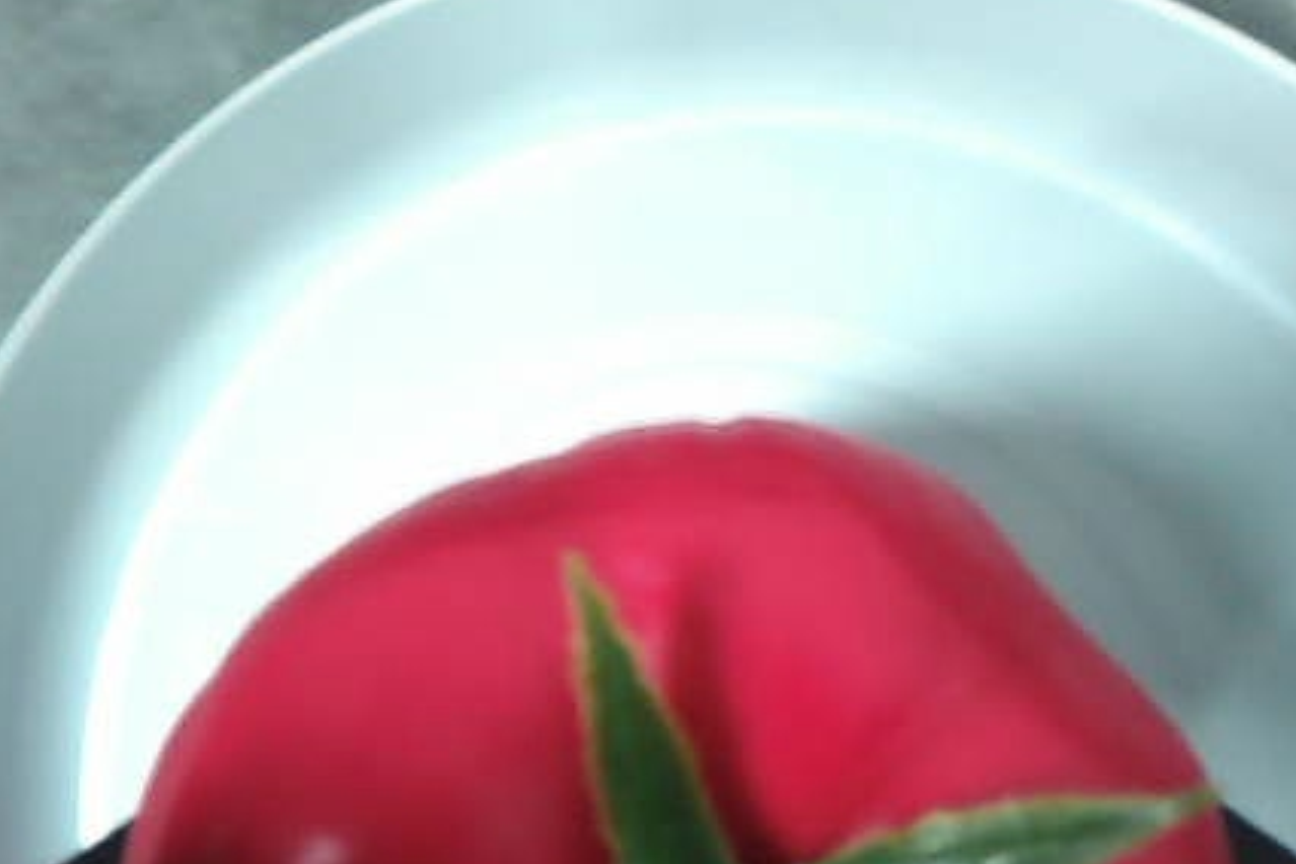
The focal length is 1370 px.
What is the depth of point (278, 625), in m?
0.082
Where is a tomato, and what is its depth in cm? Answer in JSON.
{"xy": [573, 825], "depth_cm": 7.1}
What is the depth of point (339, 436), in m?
0.158
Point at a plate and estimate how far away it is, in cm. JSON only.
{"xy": [965, 202], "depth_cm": 14.0}
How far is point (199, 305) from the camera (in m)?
0.157
